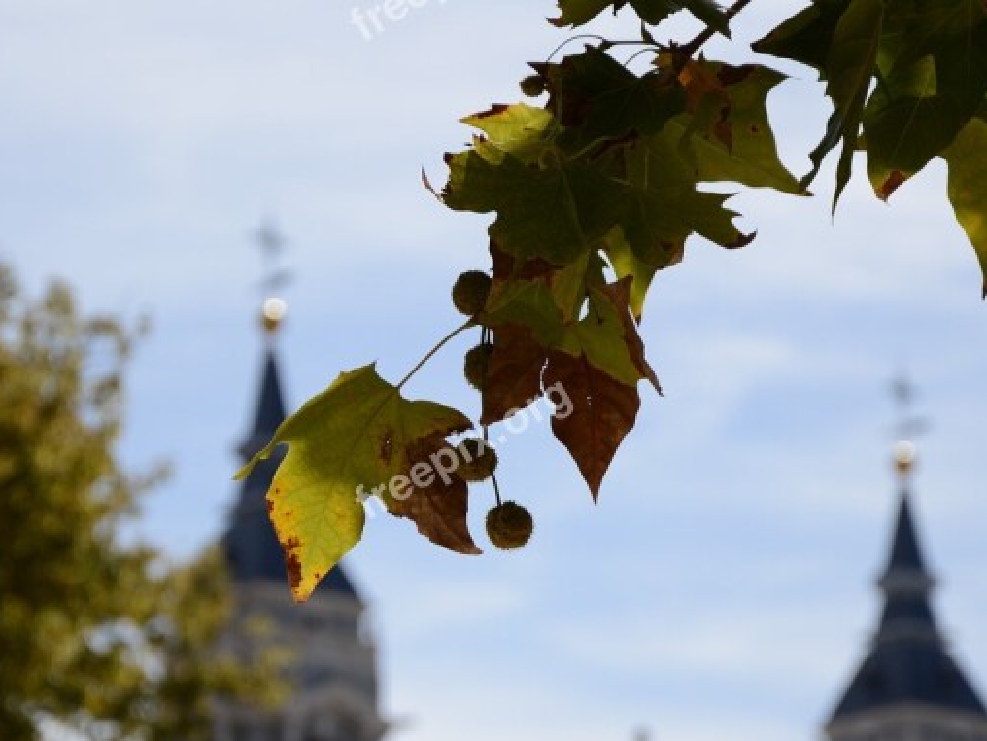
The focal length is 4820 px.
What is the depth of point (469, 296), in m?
4.260
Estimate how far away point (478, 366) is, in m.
4.331
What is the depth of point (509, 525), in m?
4.256
